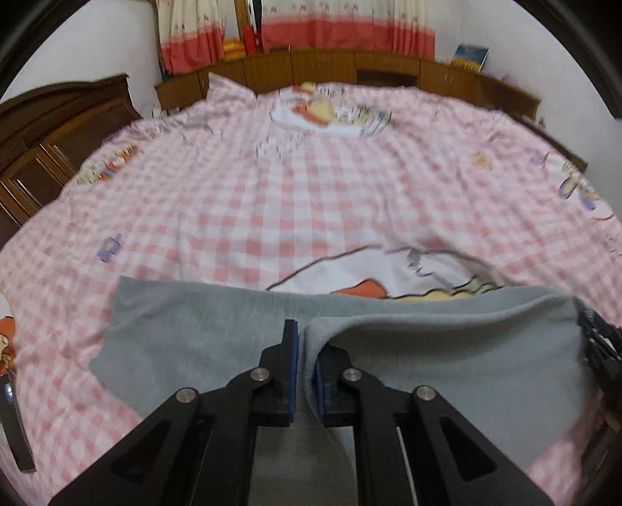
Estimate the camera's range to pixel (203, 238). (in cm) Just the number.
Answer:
27.5
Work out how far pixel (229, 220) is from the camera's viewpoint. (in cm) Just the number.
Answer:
28.7
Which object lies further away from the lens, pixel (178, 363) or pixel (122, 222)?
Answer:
pixel (122, 222)
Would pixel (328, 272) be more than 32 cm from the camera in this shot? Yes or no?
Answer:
No
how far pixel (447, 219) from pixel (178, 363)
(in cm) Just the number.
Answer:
34.1
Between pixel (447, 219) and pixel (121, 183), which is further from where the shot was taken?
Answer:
pixel (121, 183)
